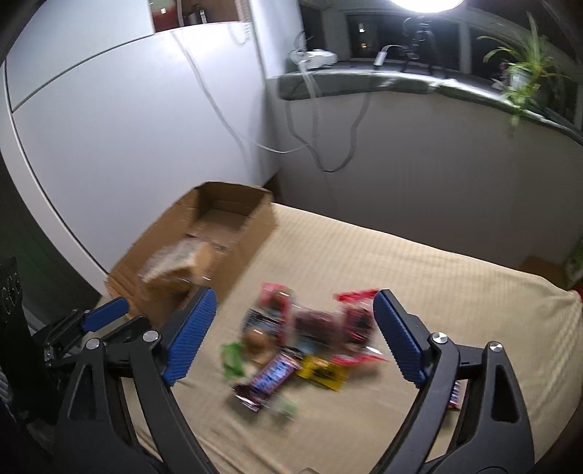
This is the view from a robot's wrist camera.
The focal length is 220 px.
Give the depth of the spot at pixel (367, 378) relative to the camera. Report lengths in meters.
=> 0.184m
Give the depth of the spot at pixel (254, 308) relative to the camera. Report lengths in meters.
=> 0.266m
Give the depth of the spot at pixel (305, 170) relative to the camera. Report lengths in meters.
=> 0.720m
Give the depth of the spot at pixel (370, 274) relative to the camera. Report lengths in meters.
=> 0.275m
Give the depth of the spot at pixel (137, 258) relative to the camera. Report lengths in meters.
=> 0.302m
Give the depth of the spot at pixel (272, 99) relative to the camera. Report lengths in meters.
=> 0.597m
